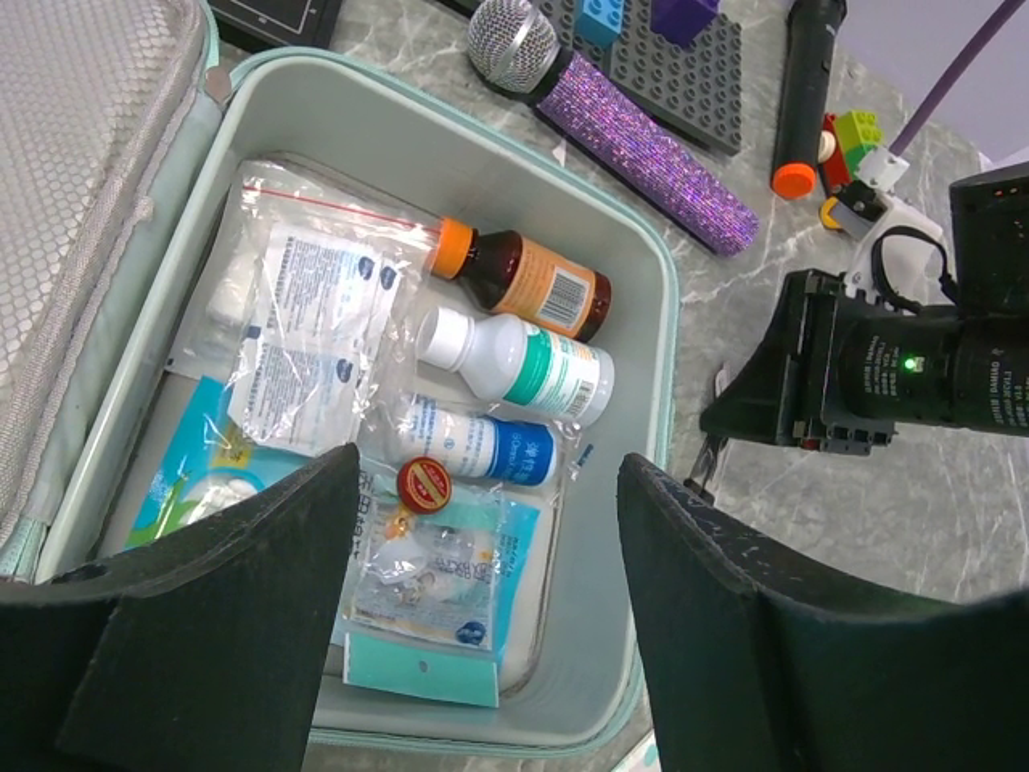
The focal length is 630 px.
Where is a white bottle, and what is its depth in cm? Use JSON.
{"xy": [508, 361], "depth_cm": 30.8}
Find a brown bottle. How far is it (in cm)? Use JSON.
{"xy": [516, 277], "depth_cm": 32.2}
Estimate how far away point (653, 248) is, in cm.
33.0
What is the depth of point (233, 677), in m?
0.084
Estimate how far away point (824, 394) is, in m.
0.335
